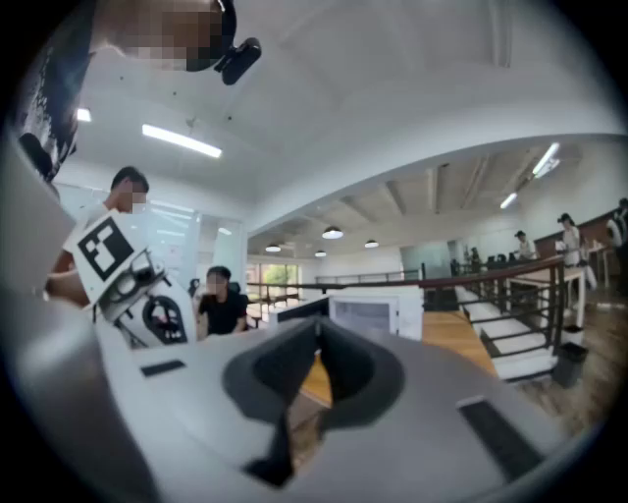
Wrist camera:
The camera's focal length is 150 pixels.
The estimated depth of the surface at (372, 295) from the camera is 0.625 metres.
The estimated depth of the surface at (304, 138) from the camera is 2.416 metres.
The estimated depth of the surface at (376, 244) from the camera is 5.426 metres.
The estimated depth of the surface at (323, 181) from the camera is 1.943 metres.
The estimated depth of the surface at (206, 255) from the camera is 2.651 metres.
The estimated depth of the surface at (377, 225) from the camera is 5.709 metres.
